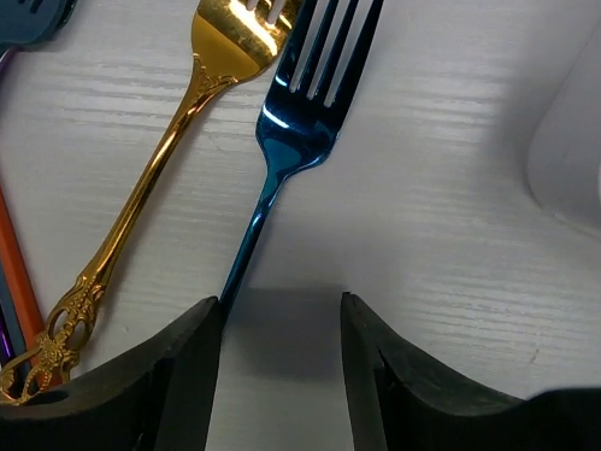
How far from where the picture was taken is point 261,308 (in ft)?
0.519

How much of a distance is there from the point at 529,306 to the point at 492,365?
0.024 m

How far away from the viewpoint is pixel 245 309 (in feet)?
0.520

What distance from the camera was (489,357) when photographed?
158 millimetres

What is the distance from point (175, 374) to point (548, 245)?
0.118 meters

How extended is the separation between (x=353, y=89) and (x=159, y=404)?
0.099 metres

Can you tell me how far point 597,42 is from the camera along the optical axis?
129 millimetres

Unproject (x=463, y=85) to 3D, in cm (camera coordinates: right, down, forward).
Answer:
(4.7, -4.1, 14.1)

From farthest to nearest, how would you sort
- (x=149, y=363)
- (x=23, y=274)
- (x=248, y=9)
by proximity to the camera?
(x=23, y=274) > (x=248, y=9) > (x=149, y=363)

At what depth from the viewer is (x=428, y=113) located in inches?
5.63

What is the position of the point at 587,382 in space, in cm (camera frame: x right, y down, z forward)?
(9.6, 5.3, 15.6)

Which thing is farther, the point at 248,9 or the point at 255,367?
the point at 255,367

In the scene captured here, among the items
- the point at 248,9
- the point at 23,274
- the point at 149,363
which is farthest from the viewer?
the point at 23,274

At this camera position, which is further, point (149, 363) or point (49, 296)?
point (49, 296)

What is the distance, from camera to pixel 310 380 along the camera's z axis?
16.3cm

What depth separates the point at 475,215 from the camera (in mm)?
148

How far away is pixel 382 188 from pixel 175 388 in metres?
0.086

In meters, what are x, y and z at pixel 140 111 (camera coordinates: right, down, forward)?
(-0.050, -0.035, 0.149)

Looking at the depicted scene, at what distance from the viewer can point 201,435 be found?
0.392 ft

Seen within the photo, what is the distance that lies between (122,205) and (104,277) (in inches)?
0.96

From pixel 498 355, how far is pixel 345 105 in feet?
0.315

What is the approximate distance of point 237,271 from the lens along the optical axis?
153 millimetres
